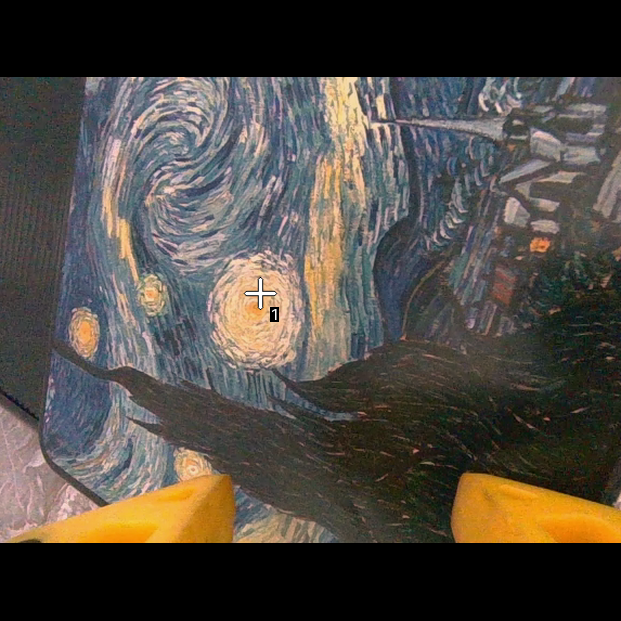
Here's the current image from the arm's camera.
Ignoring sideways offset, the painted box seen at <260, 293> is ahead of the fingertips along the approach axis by 41 mm.
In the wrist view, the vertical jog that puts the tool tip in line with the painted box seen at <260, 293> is 32 mm up.
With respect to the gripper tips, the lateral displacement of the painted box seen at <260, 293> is 24 mm to the left.
